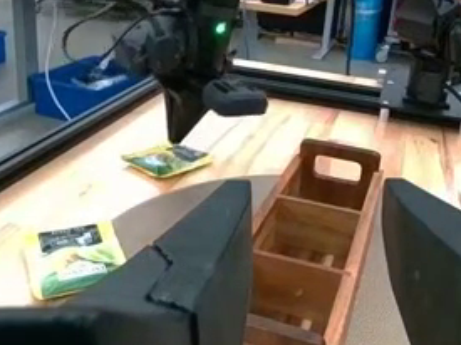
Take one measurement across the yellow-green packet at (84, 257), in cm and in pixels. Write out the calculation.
True span ≈ 6.4 cm
Opposite edges: (27, 269), (120, 250)
Span in pixels = sqrt((120 - 27)^2 + (269 - 250)^2) = 95 px
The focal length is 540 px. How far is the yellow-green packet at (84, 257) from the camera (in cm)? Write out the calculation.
Depth = focal length * true span / span in pixels = 540 * 6.4 / 95 = 36.4 cm
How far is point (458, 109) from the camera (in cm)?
74.1
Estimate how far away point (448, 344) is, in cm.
7.6
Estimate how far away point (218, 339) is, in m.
0.073
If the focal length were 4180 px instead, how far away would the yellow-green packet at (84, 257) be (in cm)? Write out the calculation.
Depth = focal length * true span / span in pixels = 4180 * 6.4 / 95 = 281.6 cm
